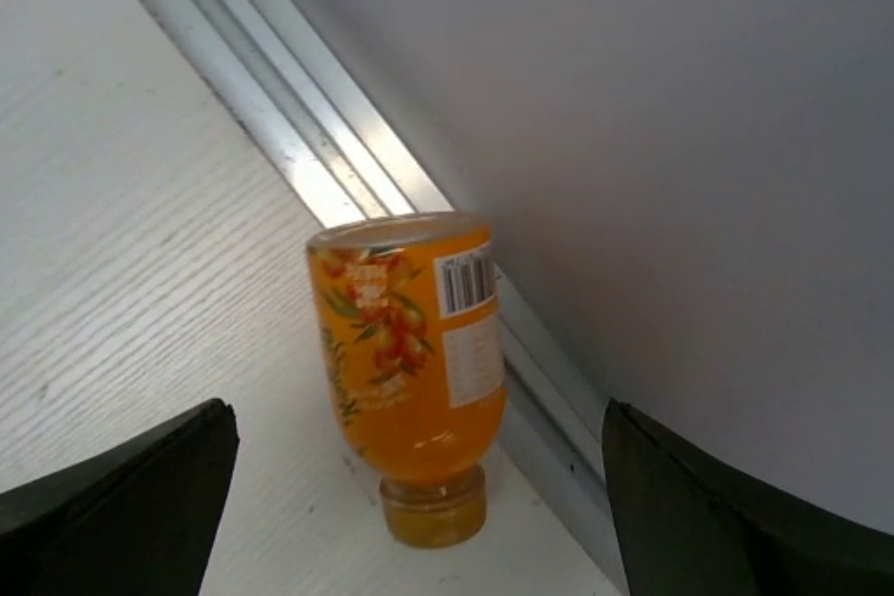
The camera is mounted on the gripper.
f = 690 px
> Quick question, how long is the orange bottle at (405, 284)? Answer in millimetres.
Tip to tip, the orange bottle at (405, 284) measures about 120 millimetres.
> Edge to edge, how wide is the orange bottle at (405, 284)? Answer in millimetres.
The orange bottle at (405, 284) measures 58 millimetres across.
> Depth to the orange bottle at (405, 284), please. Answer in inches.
Relative to the camera, the orange bottle at (405, 284) sits at a depth of 8.3 inches.
